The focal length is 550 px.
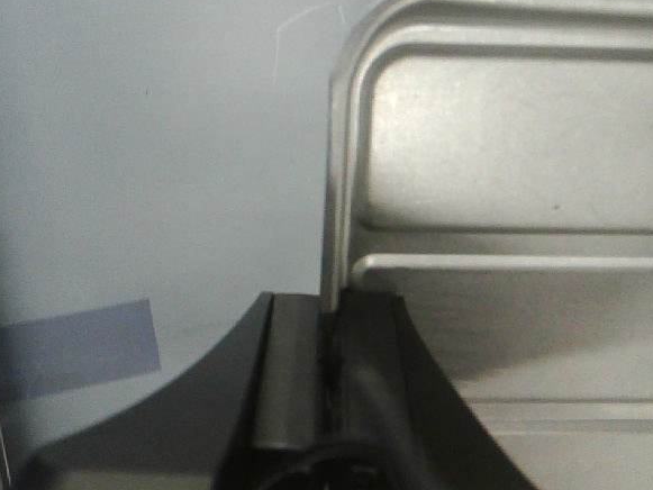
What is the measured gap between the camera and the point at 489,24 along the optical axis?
10.5 centimetres

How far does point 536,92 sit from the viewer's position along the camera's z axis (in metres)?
0.11

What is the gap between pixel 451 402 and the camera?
80mm

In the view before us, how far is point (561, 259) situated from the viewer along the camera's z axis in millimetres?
124

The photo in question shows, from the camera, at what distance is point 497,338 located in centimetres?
13.4

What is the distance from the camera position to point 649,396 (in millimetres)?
144

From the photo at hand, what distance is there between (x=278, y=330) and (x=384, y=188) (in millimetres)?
37

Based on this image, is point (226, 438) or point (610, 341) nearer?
point (226, 438)

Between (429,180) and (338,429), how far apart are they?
57 millimetres

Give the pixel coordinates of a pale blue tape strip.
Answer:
(75,352)

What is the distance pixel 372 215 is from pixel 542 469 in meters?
0.08

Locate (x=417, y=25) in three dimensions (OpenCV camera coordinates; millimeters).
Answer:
(17, -42, 104)

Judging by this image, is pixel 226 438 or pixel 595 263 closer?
pixel 226 438

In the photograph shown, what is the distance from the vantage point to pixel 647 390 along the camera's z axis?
14.3cm

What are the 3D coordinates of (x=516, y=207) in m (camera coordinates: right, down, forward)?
(0.042, -0.008, 0.122)

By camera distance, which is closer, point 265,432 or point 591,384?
point 265,432

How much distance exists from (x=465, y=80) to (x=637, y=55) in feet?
0.11

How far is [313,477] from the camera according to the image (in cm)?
8.0
